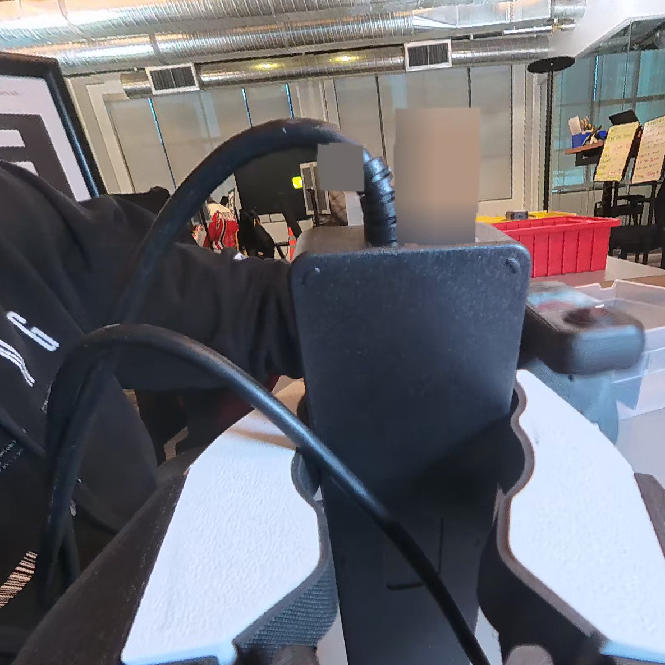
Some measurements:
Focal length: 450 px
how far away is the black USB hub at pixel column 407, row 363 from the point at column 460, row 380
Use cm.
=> About 1.3 centimeters.
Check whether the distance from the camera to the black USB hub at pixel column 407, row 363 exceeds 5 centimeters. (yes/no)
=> Yes.
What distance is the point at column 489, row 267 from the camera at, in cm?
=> 8.9 centimeters, roughly.
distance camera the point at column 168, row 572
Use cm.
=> The camera is 7.1 centimeters from the point at column 168, row 572.
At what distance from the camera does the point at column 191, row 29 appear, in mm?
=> Roughly 5760 millimeters from the viewpoint.
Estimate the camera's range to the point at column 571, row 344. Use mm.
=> The point at column 571, row 344 sits about 190 millimeters away.
